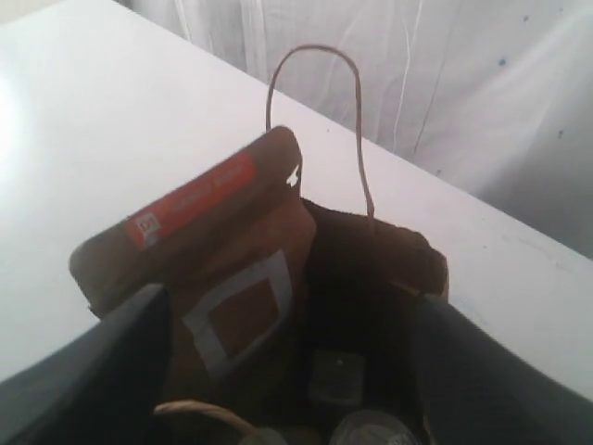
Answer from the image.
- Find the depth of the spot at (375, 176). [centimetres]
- Looks like 67.2 cm.
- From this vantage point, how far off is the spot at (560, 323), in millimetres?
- Approximately 515 mm.
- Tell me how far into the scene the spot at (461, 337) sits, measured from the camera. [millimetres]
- That's 87 mm.
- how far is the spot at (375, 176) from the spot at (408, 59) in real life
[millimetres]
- That's roughly 193 mm.
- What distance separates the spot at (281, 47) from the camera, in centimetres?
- The depth is 90.5 cm.
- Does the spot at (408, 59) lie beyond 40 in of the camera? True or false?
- False
